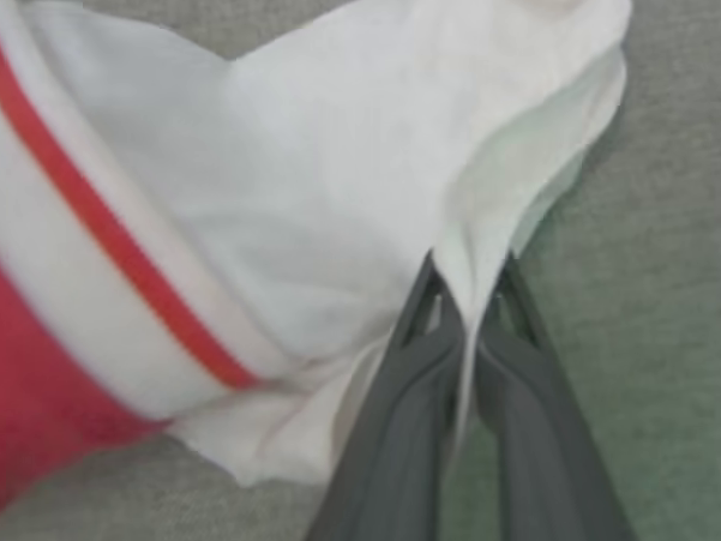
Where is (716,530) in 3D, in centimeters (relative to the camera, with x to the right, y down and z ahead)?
(6.0, 4.4, 9.3)

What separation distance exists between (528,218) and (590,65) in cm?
3.1

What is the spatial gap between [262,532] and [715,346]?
87mm

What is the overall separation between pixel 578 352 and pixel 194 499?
0.243ft

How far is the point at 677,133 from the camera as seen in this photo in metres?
0.105

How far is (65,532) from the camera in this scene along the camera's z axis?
11.9cm

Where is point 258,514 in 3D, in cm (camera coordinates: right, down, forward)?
(-1.8, 4.3, 11.1)

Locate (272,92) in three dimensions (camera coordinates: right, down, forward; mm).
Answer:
(-17, -35, 118)

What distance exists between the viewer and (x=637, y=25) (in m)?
0.112

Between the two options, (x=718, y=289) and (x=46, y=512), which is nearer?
(x=718, y=289)

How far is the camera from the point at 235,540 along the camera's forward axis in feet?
0.367

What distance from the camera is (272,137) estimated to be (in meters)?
0.115

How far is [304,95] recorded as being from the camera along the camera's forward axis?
117 mm

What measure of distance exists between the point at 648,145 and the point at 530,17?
0.113 feet

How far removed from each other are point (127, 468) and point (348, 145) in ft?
0.236

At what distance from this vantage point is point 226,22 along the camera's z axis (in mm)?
134

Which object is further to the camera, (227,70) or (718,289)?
(227,70)

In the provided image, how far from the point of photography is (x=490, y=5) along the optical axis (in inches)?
4.36

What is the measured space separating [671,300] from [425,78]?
2.46 inches

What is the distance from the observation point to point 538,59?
0.339 ft
